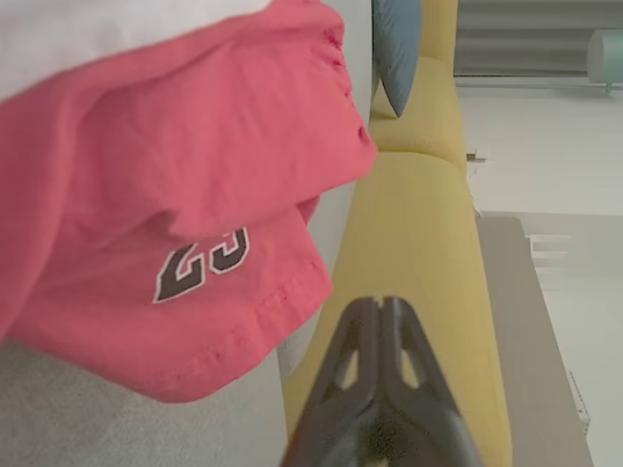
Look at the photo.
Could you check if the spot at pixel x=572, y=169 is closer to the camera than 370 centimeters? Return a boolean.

true

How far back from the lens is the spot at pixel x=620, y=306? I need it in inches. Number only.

75.9

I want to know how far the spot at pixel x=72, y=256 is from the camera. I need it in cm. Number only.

12.1

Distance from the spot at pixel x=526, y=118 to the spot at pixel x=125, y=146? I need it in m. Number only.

3.074

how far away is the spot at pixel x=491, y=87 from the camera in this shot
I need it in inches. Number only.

134.3

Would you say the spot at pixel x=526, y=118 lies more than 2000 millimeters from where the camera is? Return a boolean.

true

